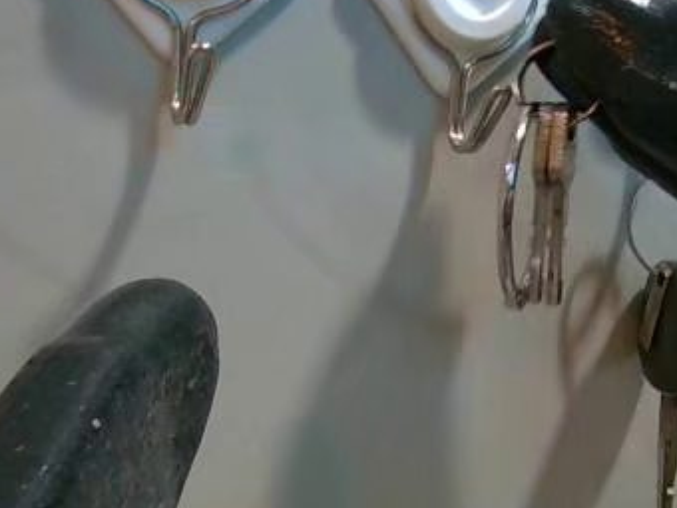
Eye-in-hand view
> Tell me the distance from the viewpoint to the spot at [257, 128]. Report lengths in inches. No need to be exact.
7 in
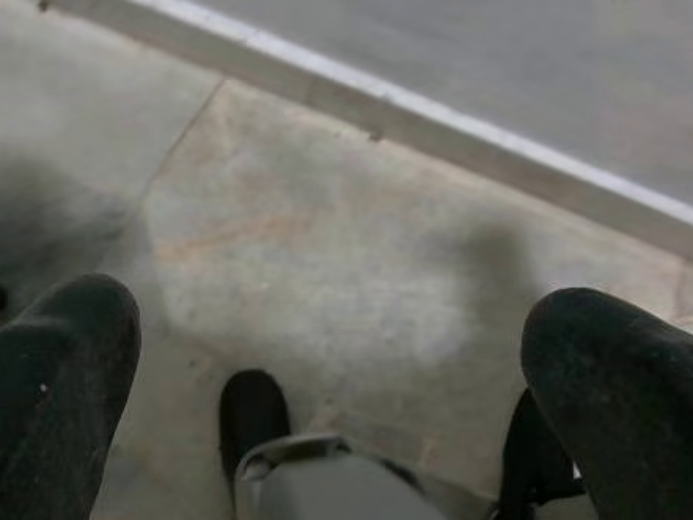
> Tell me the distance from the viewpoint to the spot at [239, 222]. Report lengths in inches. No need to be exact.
26 in
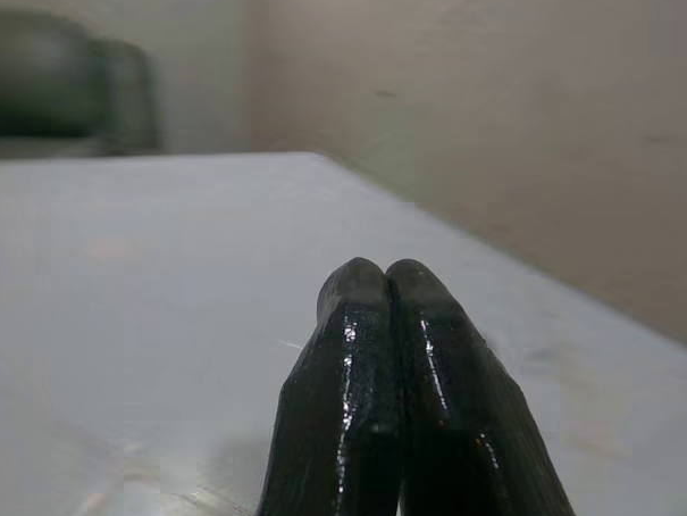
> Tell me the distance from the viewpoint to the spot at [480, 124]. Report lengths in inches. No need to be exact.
32 in
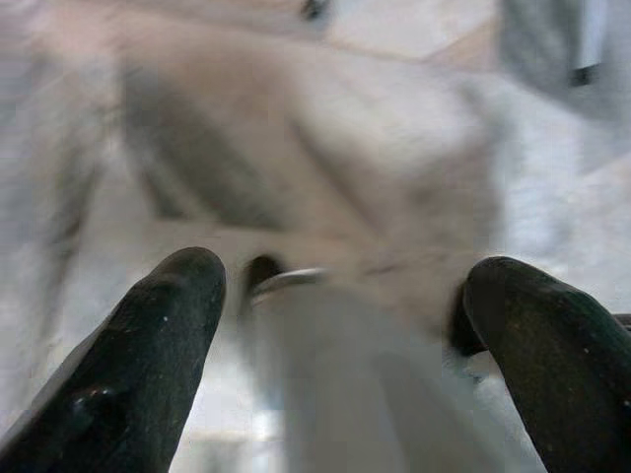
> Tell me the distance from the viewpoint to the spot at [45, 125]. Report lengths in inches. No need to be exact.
23 in
